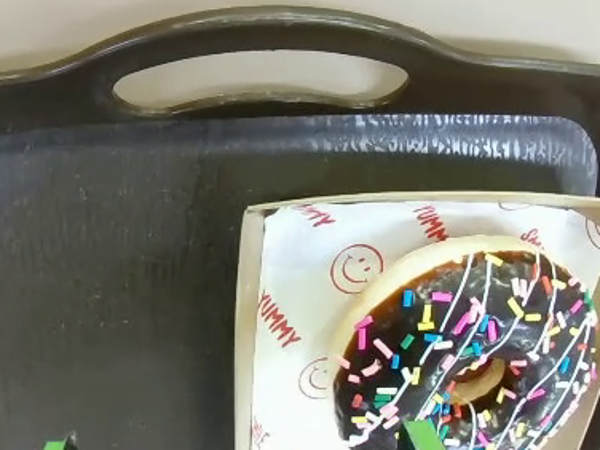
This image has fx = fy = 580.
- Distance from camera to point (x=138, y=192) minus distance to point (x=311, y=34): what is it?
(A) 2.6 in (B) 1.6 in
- B
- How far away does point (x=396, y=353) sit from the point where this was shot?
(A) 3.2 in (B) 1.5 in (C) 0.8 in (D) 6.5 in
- D
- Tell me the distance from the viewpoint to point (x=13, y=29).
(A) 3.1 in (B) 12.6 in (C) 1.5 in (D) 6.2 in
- D
